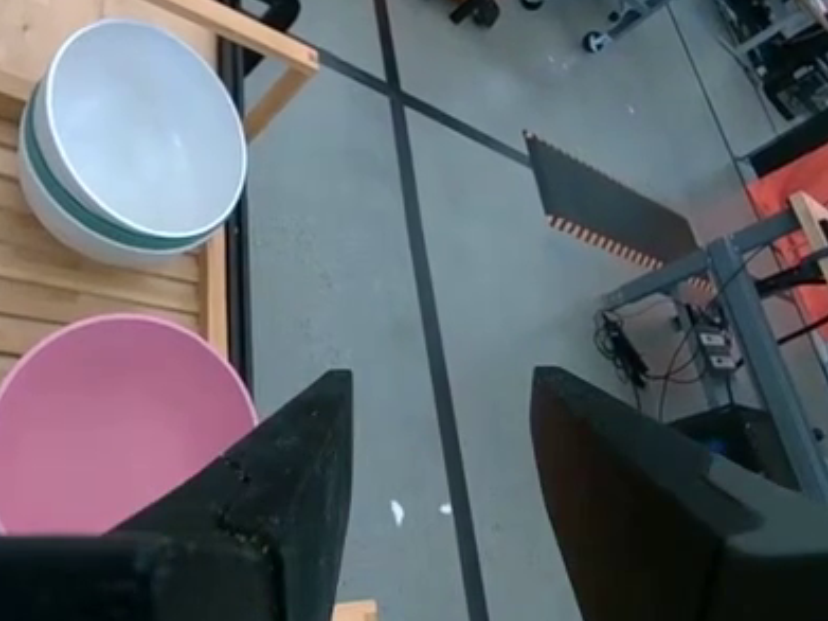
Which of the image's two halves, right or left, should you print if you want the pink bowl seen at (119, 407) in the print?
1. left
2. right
1. left
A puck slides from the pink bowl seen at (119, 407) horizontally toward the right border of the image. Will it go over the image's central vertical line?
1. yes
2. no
1. yes
